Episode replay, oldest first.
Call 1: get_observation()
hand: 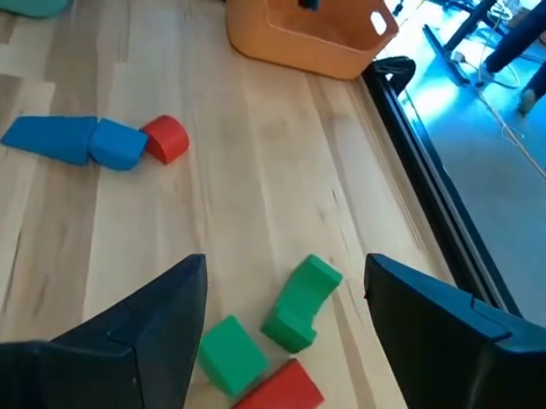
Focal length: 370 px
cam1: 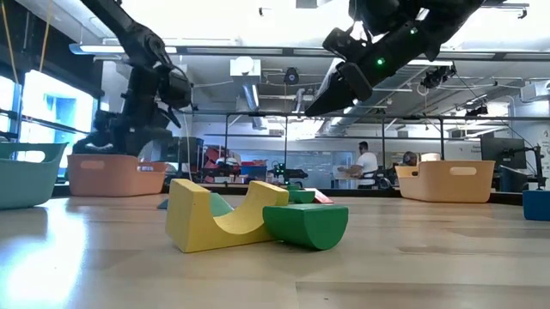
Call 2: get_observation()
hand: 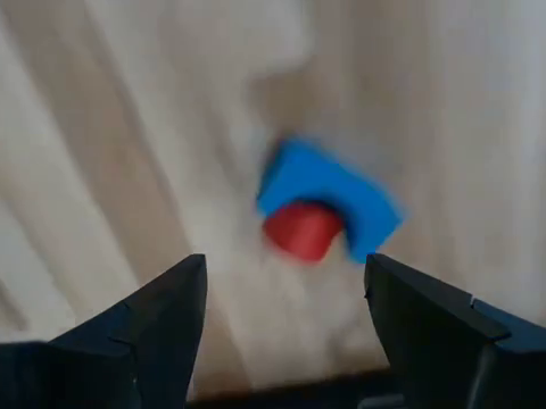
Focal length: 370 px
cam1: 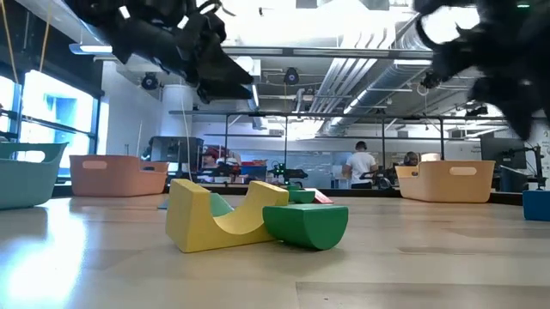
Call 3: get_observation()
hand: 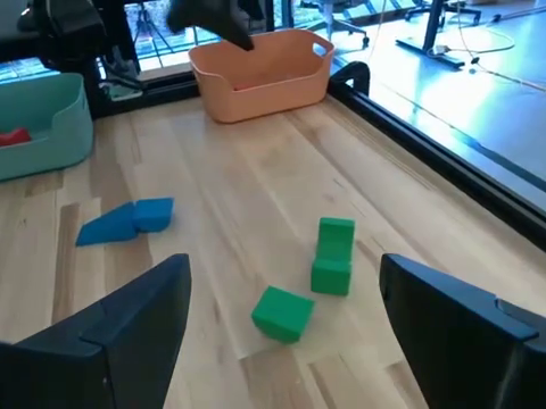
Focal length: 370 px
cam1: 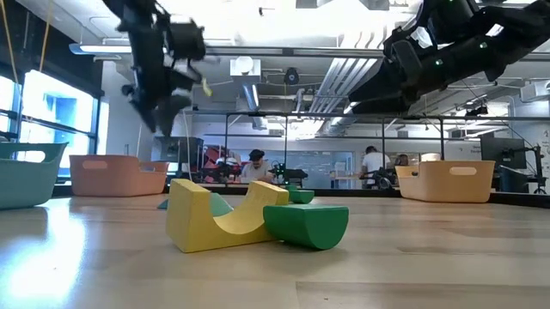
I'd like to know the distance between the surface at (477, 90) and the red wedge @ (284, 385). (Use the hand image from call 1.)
127.4 in
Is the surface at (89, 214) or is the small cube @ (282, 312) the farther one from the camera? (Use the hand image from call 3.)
The surface at (89, 214)
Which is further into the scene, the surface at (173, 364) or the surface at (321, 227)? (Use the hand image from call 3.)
The surface at (321, 227)
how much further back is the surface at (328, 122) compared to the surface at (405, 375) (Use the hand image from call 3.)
10.9 in
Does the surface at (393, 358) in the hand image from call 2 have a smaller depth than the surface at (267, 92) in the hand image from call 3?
Yes
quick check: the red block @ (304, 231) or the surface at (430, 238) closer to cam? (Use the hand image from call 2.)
The red block @ (304, 231)
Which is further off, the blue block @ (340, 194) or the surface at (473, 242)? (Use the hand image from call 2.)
The surface at (473, 242)
